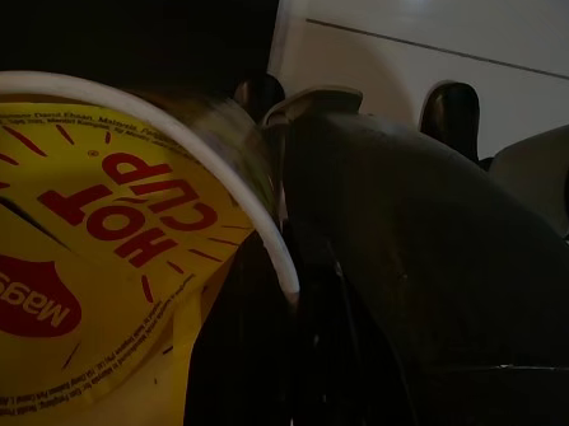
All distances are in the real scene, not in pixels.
Input: Measure how far the spot at pixel (x=494, y=378) and the spot at pixel (x=196, y=262) are from each other. Tell me briefly.
Output: Straight line: 0.083 m.
Input: What is the distance between the camera and the spot at pixel (x=78, y=200)? Tell me briefly.
Output: 0.115 m, roughly.
Input: what depth is the spot at pixel (x=27, y=167) at
Tell me briefly.
Output: 0.101 m, roughly.
